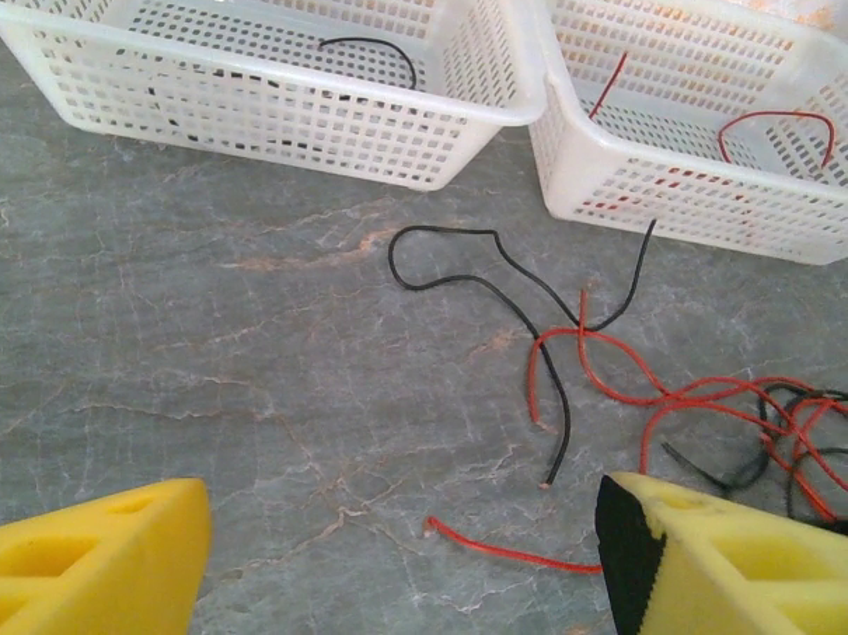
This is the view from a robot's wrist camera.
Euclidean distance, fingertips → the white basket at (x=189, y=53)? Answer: approx. 27.7 centimetres
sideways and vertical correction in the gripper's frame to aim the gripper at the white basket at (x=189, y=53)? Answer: 11.2 centimetres left, then 6.3 centimetres up
